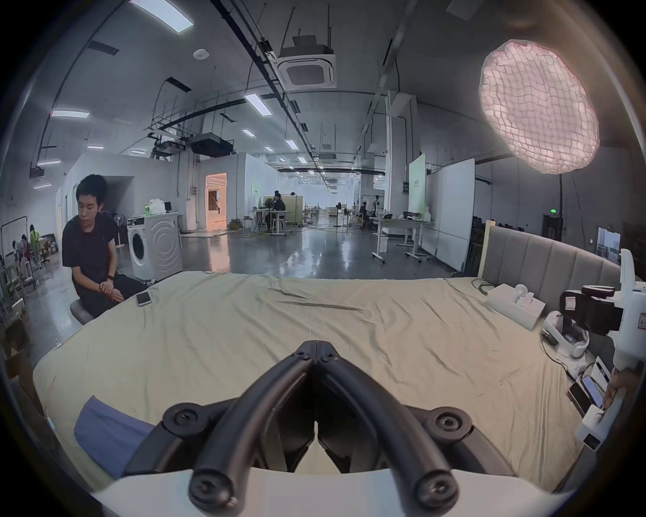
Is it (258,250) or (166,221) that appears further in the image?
(258,250)

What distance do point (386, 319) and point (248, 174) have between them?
24.693 feet

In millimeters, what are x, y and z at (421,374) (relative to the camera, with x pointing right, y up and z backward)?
(239, -280, -370)

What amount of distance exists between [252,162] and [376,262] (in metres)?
6.375

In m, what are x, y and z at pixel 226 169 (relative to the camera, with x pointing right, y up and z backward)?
(-3.742, 3.493, -6.325)

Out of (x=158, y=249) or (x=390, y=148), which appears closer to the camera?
(x=158, y=249)

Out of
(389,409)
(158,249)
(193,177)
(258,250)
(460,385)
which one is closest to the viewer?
(389,409)

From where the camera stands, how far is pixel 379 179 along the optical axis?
6853mm

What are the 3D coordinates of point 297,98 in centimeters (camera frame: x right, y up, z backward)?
(-87.6, 556.2, -501.9)

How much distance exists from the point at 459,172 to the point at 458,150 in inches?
192.55

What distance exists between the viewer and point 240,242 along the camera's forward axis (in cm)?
465.2

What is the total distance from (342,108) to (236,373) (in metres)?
7.733

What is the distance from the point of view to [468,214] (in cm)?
227.2

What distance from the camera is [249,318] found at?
1.976 ft

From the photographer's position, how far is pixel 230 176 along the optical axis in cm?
639.3

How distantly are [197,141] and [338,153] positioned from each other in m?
5.474

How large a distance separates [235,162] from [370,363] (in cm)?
789.5

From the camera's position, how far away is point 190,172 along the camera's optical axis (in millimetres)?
5793

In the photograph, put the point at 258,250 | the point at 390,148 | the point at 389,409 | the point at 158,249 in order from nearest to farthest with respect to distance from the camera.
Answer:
the point at 389,409 → the point at 158,249 → the point at 258,250 → the point at 390,148

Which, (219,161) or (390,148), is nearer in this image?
(390,148)

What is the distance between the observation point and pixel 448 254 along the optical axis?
9.545 feet

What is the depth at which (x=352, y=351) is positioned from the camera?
1.538 ft

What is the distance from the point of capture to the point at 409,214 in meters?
3.510
